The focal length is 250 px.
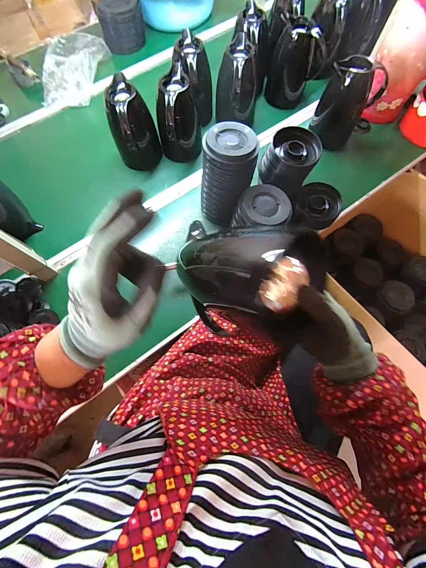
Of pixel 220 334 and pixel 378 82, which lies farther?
pixel 378 82

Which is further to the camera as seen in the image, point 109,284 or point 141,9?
point 141,9

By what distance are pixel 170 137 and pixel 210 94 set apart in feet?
0.865

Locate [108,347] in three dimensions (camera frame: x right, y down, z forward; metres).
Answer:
(-0.099, 0.060, 0.239)

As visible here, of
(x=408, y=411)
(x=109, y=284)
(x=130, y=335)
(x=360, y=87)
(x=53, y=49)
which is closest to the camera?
(x=109, y=284)

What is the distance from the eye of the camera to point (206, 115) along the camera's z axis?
82.6 centimetres

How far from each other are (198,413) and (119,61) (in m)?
1.361

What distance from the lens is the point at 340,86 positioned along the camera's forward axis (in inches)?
26.81

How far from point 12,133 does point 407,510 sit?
4.272 feet

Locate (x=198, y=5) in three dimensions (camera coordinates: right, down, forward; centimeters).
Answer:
(-5.9, -110.5, 99.4)

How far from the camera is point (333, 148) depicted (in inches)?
32.31

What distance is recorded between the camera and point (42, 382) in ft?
0.814

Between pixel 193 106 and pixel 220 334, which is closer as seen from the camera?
pixel 220 334

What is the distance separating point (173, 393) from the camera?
40.9cm

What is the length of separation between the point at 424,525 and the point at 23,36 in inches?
82.74

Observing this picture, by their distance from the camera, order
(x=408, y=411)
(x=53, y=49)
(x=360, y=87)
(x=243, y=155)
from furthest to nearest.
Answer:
1. (x=53, y=49)
2. (x=360, y=87)
3. (x=243, y=155)
4. (x=408, y=411)

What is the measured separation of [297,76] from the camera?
31.55 inches

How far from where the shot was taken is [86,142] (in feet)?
3.132

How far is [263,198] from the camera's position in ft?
1.930

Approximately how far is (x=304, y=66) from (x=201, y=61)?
12.82 inches

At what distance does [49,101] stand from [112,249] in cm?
102.0

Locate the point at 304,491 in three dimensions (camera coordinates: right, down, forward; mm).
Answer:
(88, 199, 247)

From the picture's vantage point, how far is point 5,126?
0.851 meters
